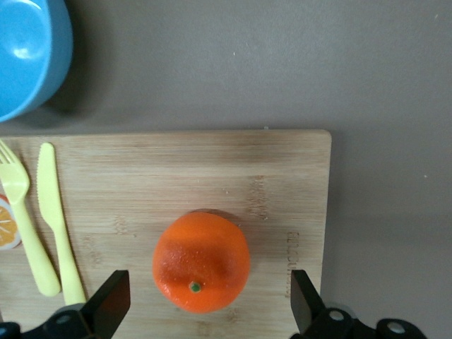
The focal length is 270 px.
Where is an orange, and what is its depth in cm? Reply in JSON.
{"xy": [201, 253], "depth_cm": 18.8}
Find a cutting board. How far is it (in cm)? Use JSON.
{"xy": [128, 185], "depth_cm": 23.3}
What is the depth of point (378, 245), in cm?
24.0
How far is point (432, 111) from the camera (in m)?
0.208
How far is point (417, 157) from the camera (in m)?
0.218
